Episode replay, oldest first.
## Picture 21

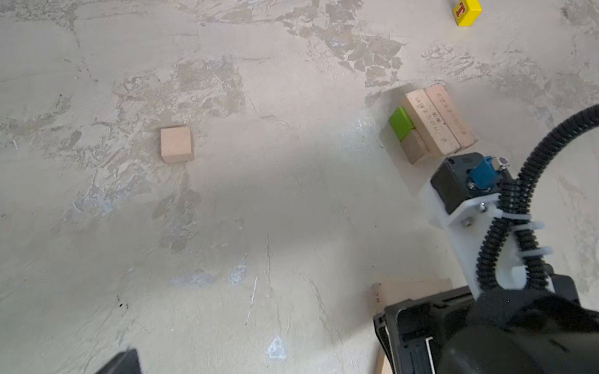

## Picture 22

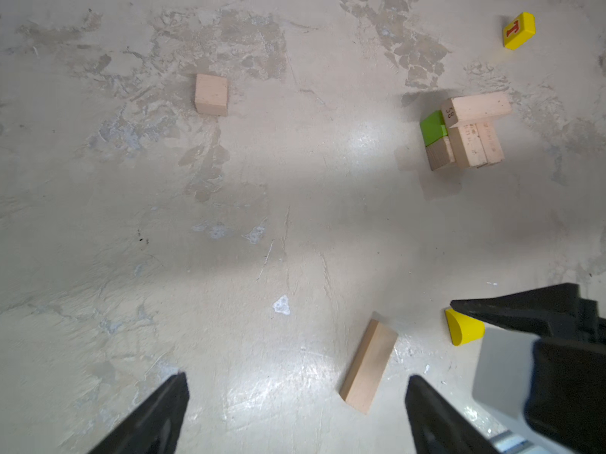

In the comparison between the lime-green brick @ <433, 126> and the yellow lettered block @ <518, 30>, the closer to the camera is the lime-green brick.
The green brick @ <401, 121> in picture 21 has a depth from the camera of 368 millimeters.
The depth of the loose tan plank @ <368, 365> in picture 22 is 248 millimeters.
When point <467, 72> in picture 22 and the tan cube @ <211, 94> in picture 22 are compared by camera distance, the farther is point <467, 72> in picture 22.
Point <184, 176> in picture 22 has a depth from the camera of 245 millimeters.
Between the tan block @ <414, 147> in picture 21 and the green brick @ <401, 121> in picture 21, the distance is 32 millimeters.
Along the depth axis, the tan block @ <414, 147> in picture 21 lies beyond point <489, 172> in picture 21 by 158 millimeters.
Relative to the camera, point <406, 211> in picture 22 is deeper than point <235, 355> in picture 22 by 63 millimeters.
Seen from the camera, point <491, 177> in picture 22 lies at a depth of 336 millimeters.
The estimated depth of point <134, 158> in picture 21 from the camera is 332 millimeters.
